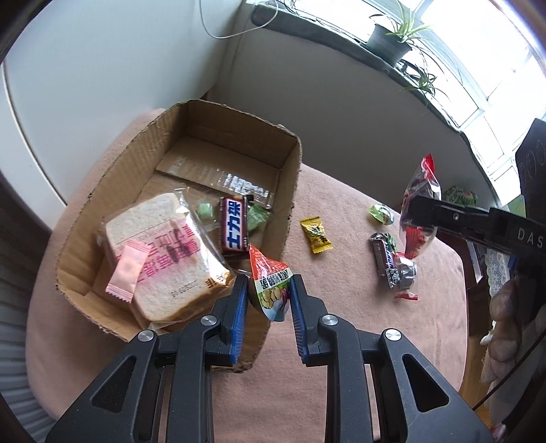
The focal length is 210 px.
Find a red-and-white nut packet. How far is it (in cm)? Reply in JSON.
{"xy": [270, 285], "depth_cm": 10.6}
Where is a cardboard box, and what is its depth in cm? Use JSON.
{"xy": [293, 149], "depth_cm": 25.4}
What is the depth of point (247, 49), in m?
0.46
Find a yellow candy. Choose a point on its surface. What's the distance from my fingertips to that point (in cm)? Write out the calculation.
Where the fingertips would meet: pixel (268, 281), depth ≈ 13.1 cm
Yellow candy: pixel (315, 234), depth ≈ 25.6 cm
Ahead = object depth - fingertip depth = 25.6 - 13.1 = 12.5 cm
Right of the fingertips ≈ 5.9 cm
Down from the fingertips ≈ -2.5 cm
Distance = √(ahead² + right² + down²) = √(12.5² + 5.9² + (-2.5)²) = 14.0 cm
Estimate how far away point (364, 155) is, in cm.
72.6
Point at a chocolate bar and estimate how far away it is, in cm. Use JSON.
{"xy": [233, 225], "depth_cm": 20.4}
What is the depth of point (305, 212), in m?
0.28
